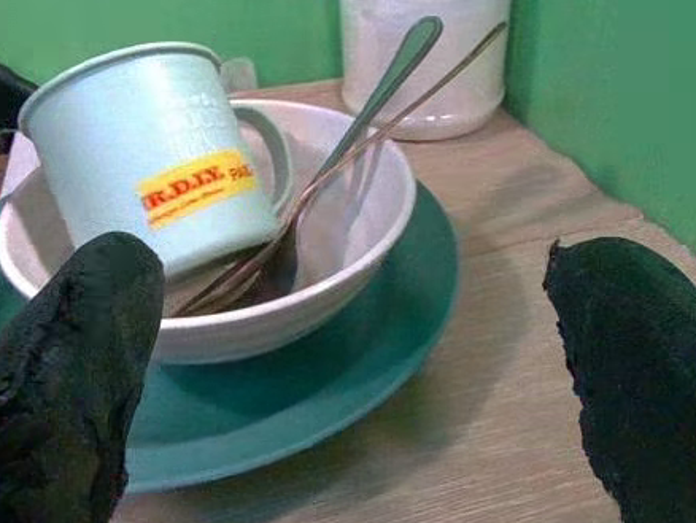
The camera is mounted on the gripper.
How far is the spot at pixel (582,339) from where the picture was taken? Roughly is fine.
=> Roughly 9 centimetres from the viewpoint.
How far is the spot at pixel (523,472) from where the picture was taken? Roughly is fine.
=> Roughly 21 centimetres from the viewpoint.
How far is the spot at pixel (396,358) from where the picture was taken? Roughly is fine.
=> Roughly 22 centimetres from the viewpoint.
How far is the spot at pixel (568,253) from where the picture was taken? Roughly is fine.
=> Roughly 10 centimetres from the viewpoint.
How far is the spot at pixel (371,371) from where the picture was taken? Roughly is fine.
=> Roughly 22 centimetres from the viewpoint.
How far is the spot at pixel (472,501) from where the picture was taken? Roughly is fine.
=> Roughly 21 centimetres from the viewpoint.
